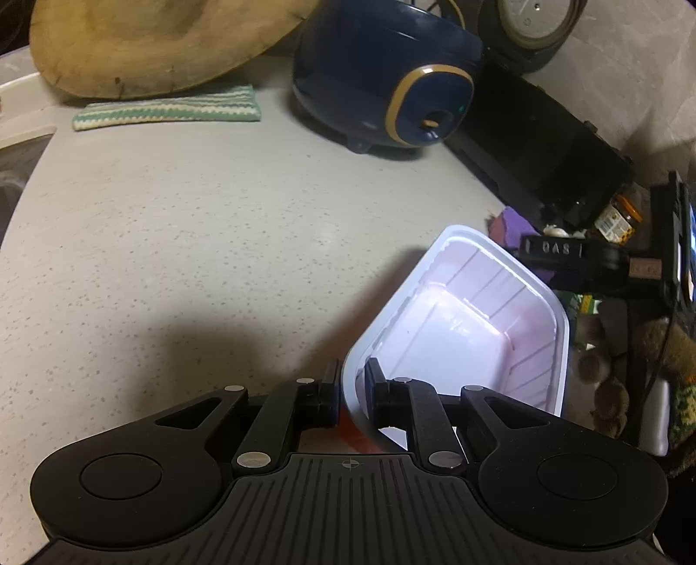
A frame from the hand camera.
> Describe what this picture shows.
A black gripper is at the edge of a white plastic tub on a pale speckled counter, with a dark blue appliance, a wooden board and a folded green-and-white cloth behind it.
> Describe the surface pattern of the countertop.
It is pale with small dark speckles.
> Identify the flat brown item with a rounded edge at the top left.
It is a wooden board.
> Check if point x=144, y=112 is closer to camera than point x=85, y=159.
No
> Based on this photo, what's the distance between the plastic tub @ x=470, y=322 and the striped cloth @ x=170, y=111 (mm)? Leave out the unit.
389
